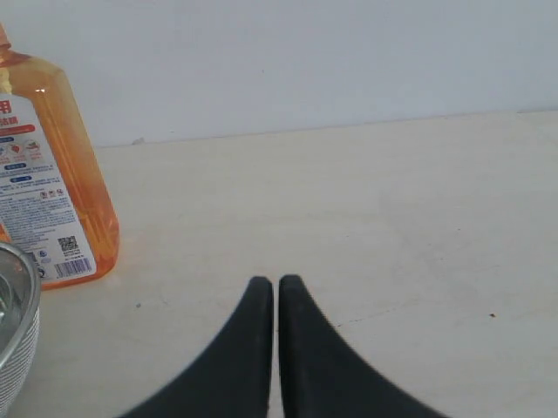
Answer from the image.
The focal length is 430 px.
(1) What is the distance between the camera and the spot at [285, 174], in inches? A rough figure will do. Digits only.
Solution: 23
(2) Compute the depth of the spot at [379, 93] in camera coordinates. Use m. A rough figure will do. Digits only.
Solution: 0.66
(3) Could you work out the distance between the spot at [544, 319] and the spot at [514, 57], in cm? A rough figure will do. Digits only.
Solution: 43
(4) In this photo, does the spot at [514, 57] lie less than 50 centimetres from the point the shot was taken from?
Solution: no
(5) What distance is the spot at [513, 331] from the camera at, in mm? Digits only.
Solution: 333
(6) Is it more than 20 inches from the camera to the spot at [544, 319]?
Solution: no
